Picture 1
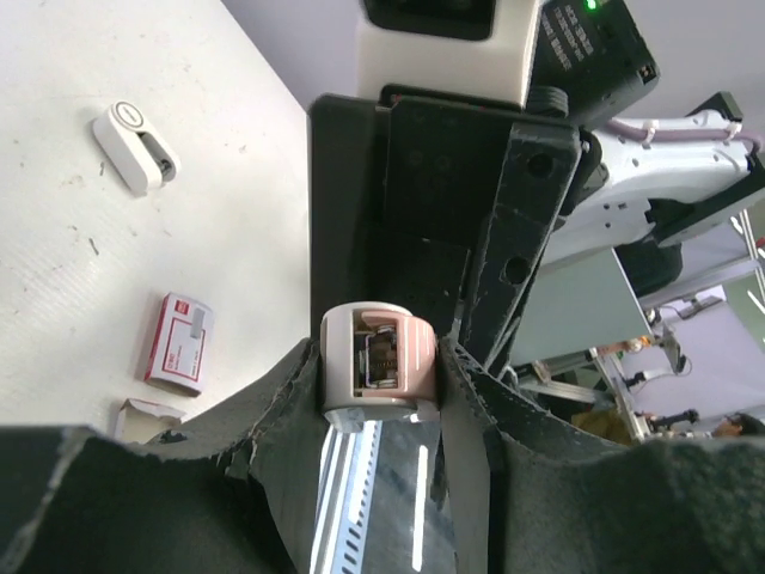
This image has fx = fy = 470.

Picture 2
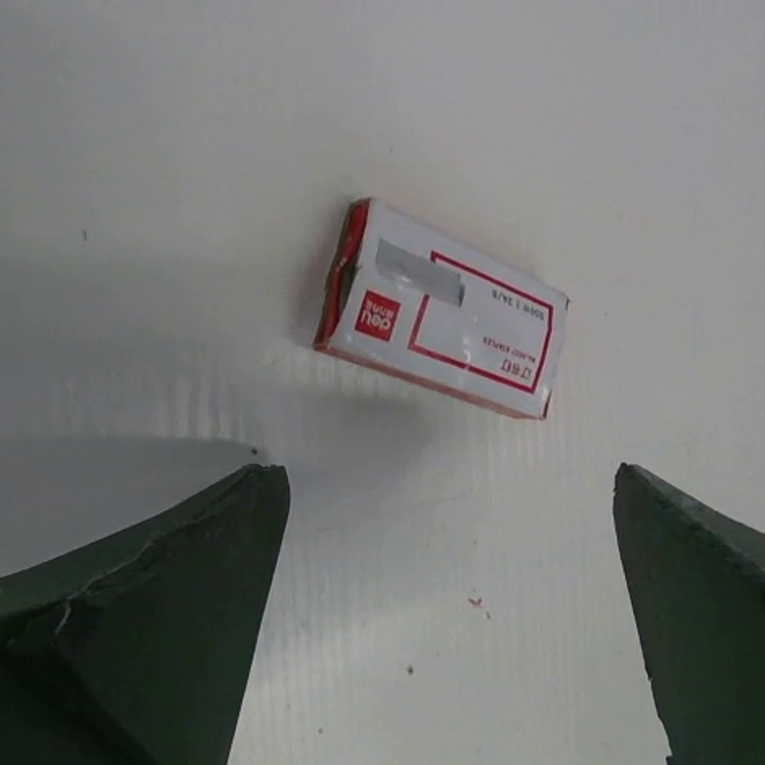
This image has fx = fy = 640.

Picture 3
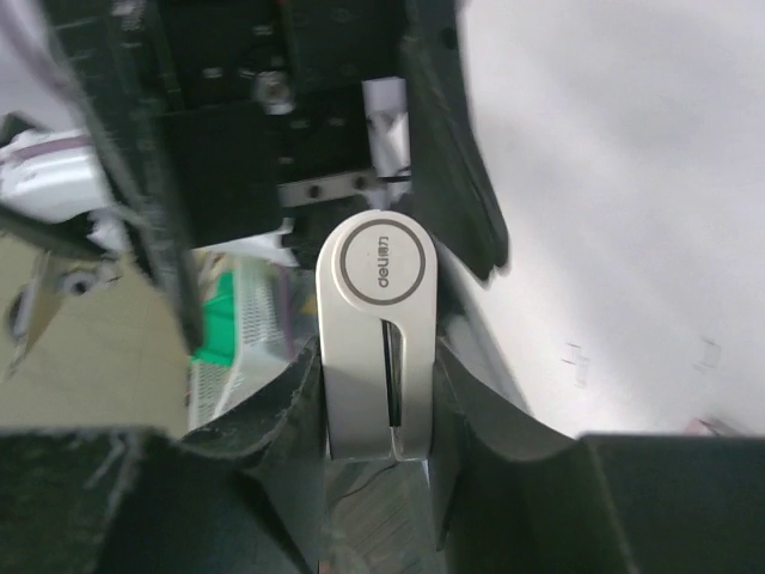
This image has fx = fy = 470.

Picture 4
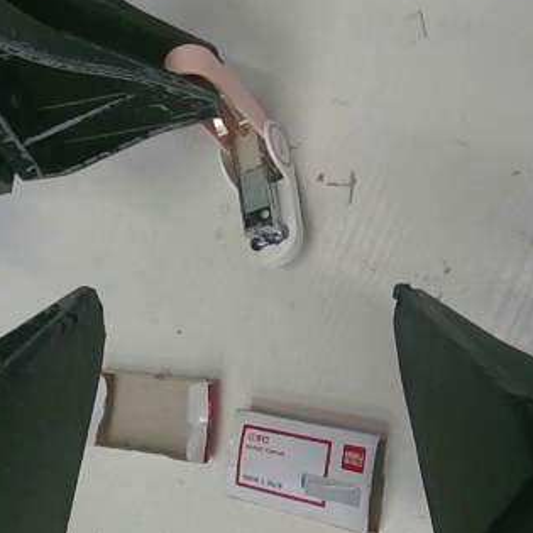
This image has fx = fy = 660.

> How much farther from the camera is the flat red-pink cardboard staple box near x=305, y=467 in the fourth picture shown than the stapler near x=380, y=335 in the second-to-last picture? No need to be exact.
16cm.
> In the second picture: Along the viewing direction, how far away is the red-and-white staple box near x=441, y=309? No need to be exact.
About 16cm.
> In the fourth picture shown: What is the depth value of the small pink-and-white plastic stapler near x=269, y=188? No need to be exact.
About 29cm.
